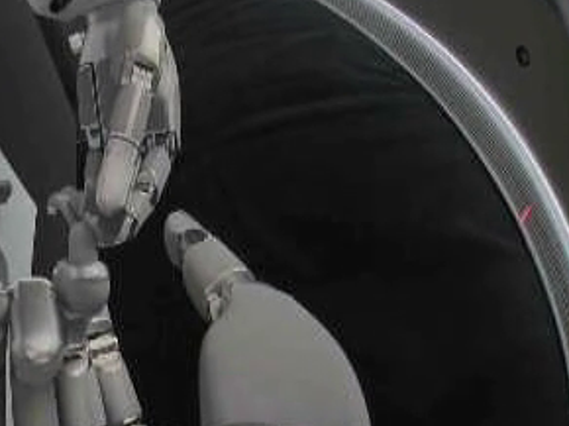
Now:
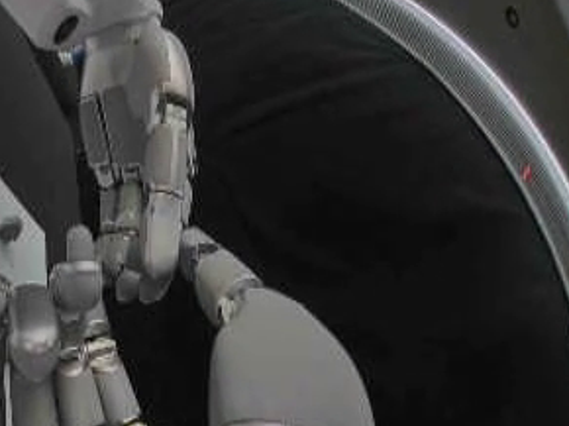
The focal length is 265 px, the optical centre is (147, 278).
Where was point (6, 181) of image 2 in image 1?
[2, 148]
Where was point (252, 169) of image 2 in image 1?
[250, 176]
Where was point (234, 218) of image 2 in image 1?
[228, 222]
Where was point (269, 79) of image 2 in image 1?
[275, 91]
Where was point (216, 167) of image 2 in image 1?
[214, 169]
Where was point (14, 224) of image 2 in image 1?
[4, 188]
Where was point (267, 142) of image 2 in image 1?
[268, 151]
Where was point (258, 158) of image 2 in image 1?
[256, 165]
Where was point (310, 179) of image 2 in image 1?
[307, 193]
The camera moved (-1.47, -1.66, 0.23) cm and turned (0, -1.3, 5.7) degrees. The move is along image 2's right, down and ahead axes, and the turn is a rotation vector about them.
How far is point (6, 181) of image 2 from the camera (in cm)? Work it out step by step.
Same point in image 1: (2, 148)
Lens distortion: too large to triangulate
Depth by eye ≈ 28.2 cm
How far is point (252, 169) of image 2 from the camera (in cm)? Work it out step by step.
Same point in image 1: (250, 176)
Lens distortion: too large to triangulate
Depth by eye ≈ 76.5 cm
